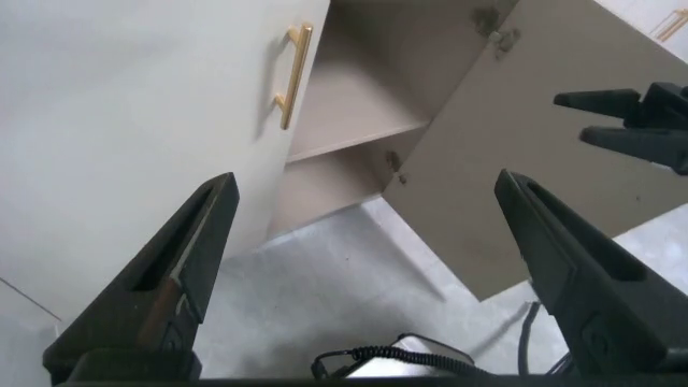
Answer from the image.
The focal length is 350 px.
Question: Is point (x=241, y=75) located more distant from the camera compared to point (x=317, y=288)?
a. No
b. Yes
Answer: a.

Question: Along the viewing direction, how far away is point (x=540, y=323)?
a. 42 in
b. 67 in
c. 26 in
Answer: a.

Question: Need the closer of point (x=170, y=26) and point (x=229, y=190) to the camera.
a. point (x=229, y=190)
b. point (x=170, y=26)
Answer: a.

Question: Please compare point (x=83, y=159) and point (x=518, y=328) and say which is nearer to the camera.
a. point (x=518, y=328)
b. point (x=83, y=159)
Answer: b.

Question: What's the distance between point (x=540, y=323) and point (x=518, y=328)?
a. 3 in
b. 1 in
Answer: a.

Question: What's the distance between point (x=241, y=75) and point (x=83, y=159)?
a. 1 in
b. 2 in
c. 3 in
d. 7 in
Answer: d.

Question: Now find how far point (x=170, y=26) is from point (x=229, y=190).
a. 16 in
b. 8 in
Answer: b.

